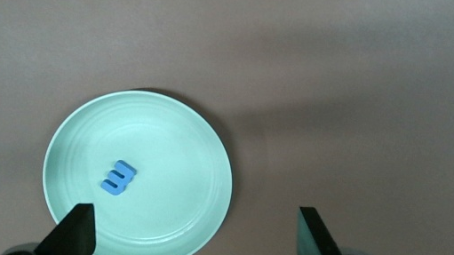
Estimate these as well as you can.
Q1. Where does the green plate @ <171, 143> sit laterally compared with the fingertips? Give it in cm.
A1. The left/right gap between the gripper fingers and the green plate @ <171, 143> measures 4 cm left.

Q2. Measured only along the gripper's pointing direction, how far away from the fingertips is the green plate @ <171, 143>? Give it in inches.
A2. Along where the gripper points, the separation between its tips and the green plate @ <171, 143> is 8 in.

